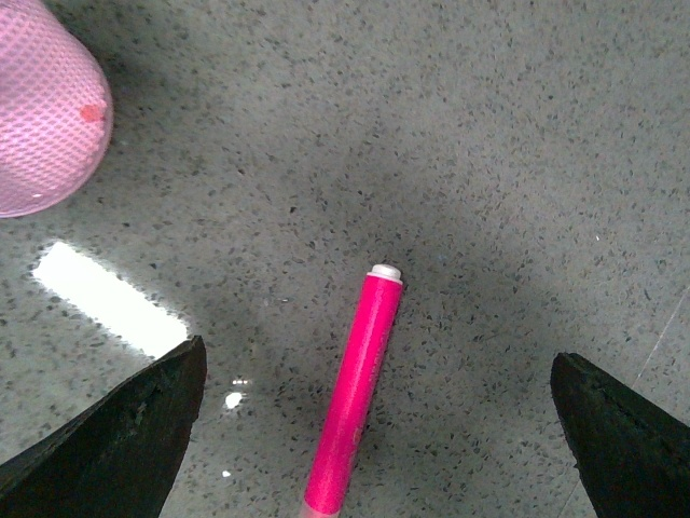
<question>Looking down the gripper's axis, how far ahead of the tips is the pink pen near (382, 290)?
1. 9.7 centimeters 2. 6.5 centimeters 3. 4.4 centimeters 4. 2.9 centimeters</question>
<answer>2.</answer>
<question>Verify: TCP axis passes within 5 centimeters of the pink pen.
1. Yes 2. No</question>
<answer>1.</answer>
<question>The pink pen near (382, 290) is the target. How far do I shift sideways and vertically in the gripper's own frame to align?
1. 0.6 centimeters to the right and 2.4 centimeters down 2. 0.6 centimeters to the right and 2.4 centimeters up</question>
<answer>1.</answer>
